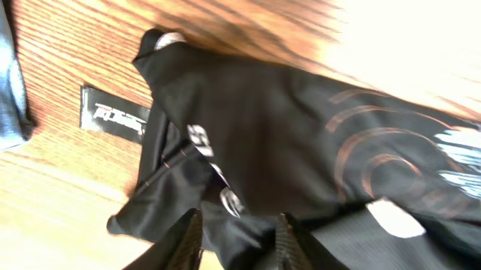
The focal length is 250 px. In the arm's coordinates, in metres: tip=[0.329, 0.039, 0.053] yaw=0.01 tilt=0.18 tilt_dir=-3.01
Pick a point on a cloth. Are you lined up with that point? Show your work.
Cloth: pixel (16, 123)
Spot straight below the gripper: (258, 145)
Gap right in the image ≈ -0.156 m
Gap up in the image ≈ 0.008 m
Image right, in the arm's axes = (cos(yaw), sin(yaw)) = (cos(0.01), sin(0.01)) = (1.000, 0.010)
Image up, in the arm's axes = (-sin(yaw), cos(yaw)) = (-0.010, 1.000)
Move = gap right × image right + gap up × image up = -0.156 × (1.000, 0.010) + 0.008 × (-0.010, 1.000) = (-0.156, 0.006) m
New position = tip + move = (0.329, 0.039) + (-0.156, 0.006) = (0.173, 0.045) m
Distance to move = √((-0.156)² + 0.006²) = 0.156 m
Lined up (within 0.02 m)? 0.156 ≥ 0.02, so no
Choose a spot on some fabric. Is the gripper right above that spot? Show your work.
Fabric: pixel (316, 145)
Spot straight below the gripper: (258, 145)
Gap right in the image ≈ 0.033 m
Gap up in the image ≈ 0.007 m
Image right, in the arm's axes = (cos(yaw), sin(yaw)) = (cos(0.01), sin(0.01)) = (1.000, 0.010)
Image up, in the arm's axes = (-sin(yaw), cos(yaw)) = (-0.010, 1.000)
Move = gap right × image right + gap up × image up = 0.033 × (1.000, 0.010) + 0.007 × (-0.010, 1.000) = (0.033, 0.007) m
New position = tip + move = (0.329, 0.039) + (0.033, 0.007) = (0.362, 0.046) m
Distance to move = √(0.033² + 0.007²) = 0.034 m
Lined up (within 0.02 m)? 0.034 ≥ 0.02, so no
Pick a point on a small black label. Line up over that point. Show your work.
Small black label: pixel (113, 115)
Spot straight below the gripper: (258, 145)
Gap right in the image ≈ -0.095 m
Gap up in the image ≈ 0.011 m
Image right, in the arm's axes = (cos(yaw), sin(yaw)) = (cos(0.01), sin(0.01)) = (1.000, 0.010)
Image up, in the arm's axes = (-sin(yaw), cos(yaw)) = (-0.010, 1.000)
Move = gap right × image right + gap up × image up = -0.095 × (1.000, 0.010) + 0.011 × (-0.010, 1.000) = (-0.095, 0.010) m
New position = tip + move = (0.329, 0.039) + (-0.095, 0.010) = (0.234, 0.049) m
Distance to move = √((-0.095)² + 0.010²) = 0.096 m
Lined up before the move (within 0.02 m)? 0.096 ≥ 0.02, so no
